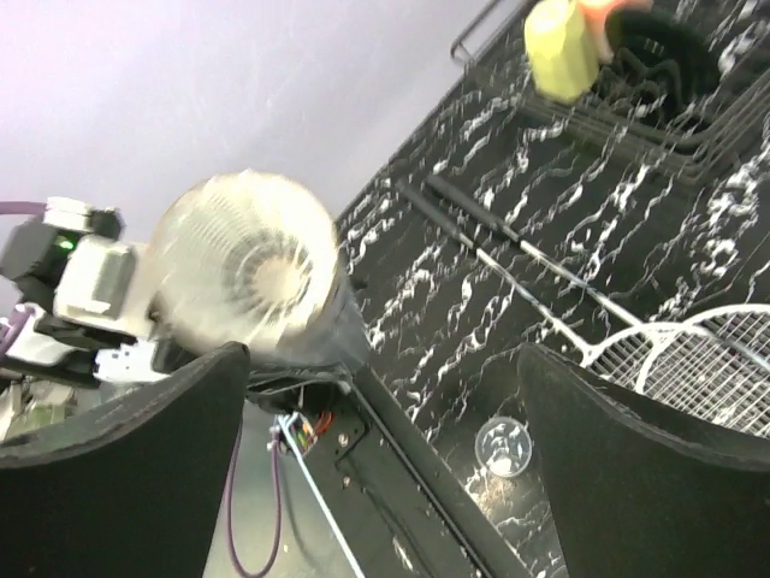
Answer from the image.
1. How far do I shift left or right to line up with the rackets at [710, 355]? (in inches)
Right by 12.4 inches
